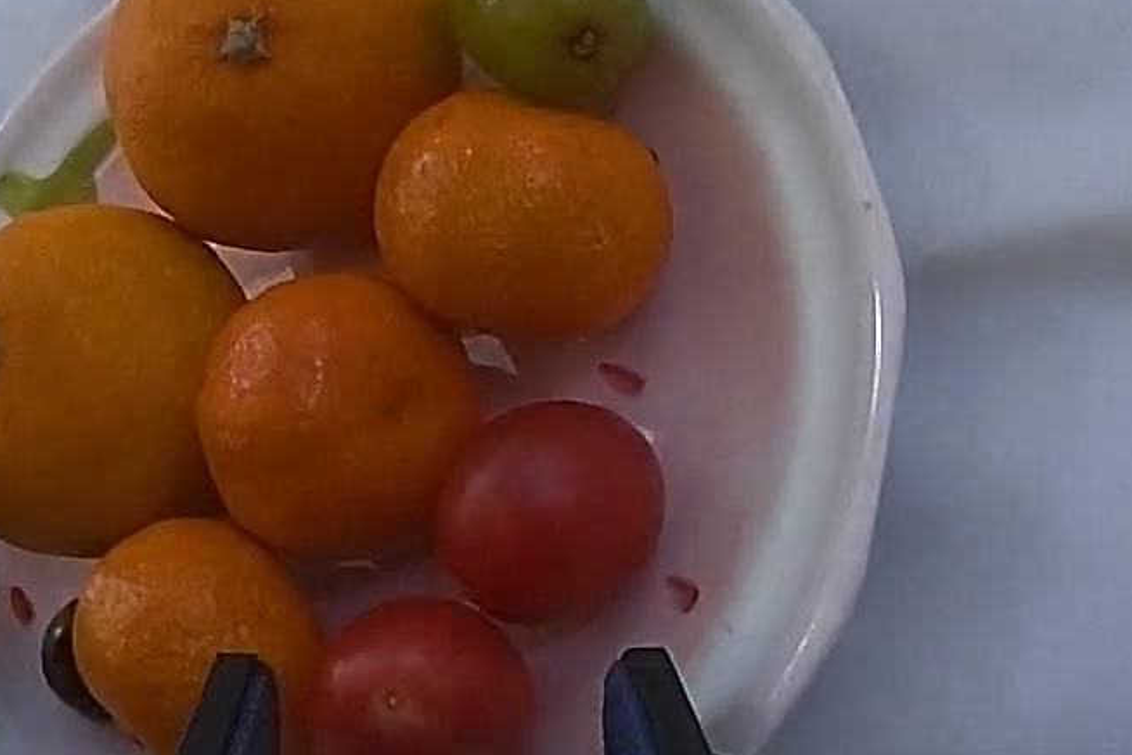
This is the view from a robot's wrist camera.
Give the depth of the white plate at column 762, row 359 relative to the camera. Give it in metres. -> 0.14 m
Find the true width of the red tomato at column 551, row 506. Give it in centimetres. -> 3 cm
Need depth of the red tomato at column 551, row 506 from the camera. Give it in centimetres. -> 14 cm
